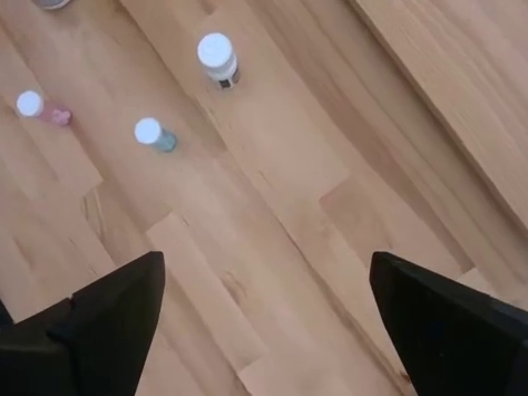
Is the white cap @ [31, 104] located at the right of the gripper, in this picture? No.
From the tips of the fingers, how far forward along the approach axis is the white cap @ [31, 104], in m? 0.287 m.
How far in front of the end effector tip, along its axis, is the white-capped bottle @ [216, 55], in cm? 27.4 cm.
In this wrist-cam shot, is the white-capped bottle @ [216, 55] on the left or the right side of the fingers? Left.
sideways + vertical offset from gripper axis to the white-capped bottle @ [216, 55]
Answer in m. 0.030 m left and 0.067 m up.
